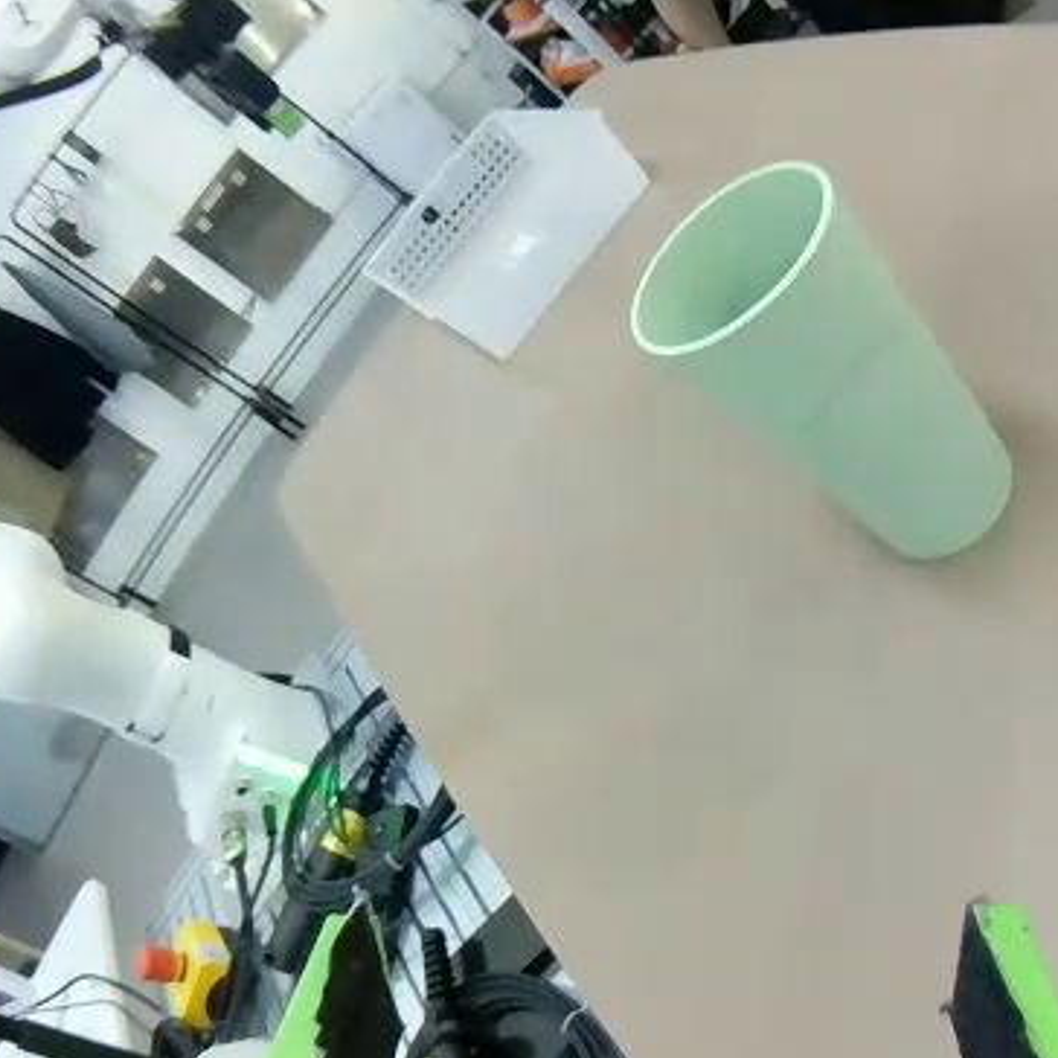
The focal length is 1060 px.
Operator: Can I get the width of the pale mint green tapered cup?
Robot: Roughly 7.1cm.
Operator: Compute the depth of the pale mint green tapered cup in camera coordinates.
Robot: Roughly 31.5cm.
